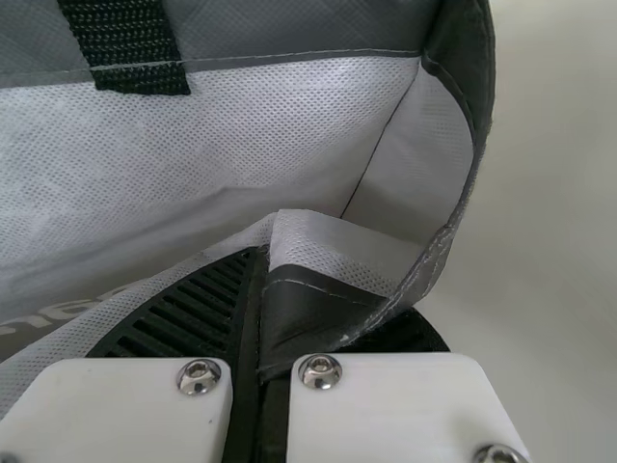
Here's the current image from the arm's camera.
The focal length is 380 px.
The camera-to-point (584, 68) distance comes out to 251 mm.
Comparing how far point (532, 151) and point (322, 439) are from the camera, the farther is point (532, 151).
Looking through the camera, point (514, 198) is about 257 mm away.
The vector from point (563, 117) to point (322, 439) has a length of 280 mm.
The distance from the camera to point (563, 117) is 252 mm.
